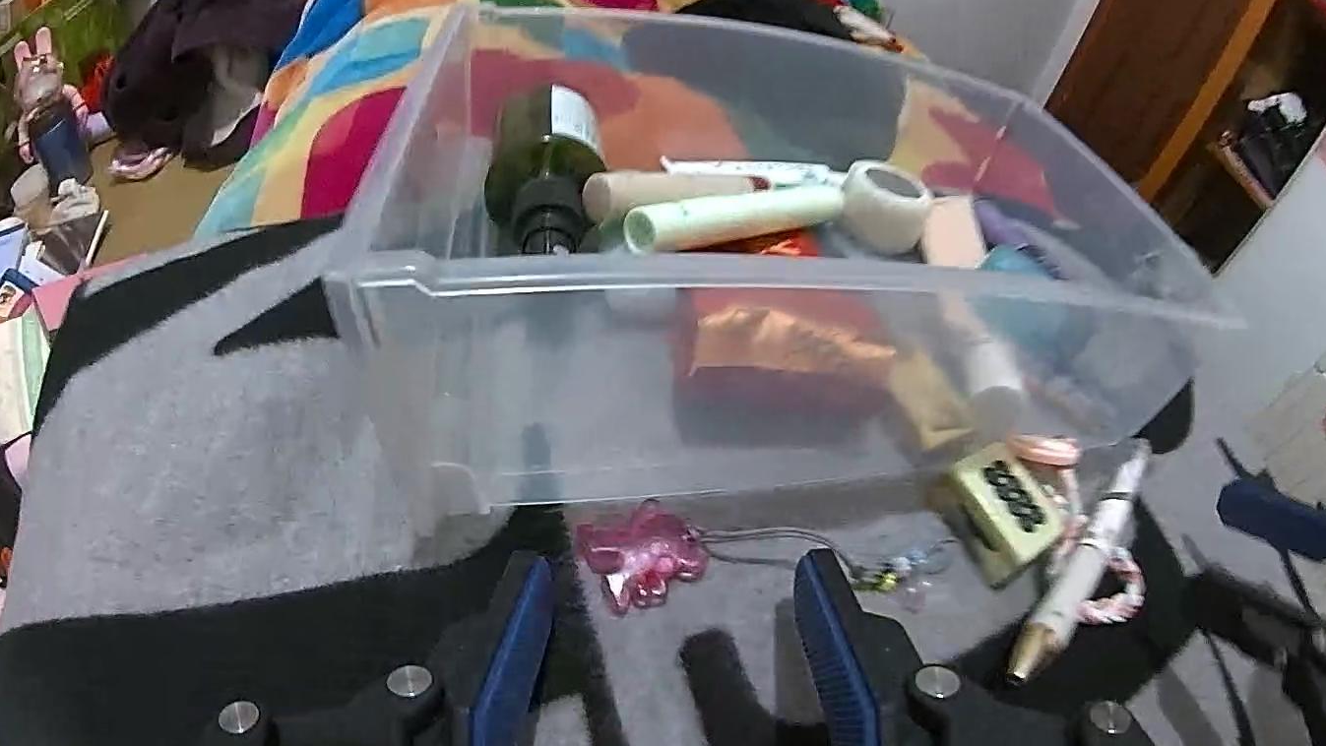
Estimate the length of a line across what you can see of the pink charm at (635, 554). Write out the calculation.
Physical size: about 2.4 cm
Edges: (600, 577), (686, 523)
Apparent size = sqrt((686 - 600)^2 + (577 - 523)^2) = 102 px
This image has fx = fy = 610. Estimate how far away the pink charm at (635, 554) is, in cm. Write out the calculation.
Depth = focal length * physical size / apparent size = 610 * 2.4 / 102 = 14.4 cm
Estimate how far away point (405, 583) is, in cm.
12.0
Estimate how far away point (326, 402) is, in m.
0.140
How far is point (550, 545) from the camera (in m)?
0.133
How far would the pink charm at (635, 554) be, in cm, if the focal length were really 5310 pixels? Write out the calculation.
Depth = focal length * physical size / apparent size = 5310 * 2.4 / 102 = 124.9 cm
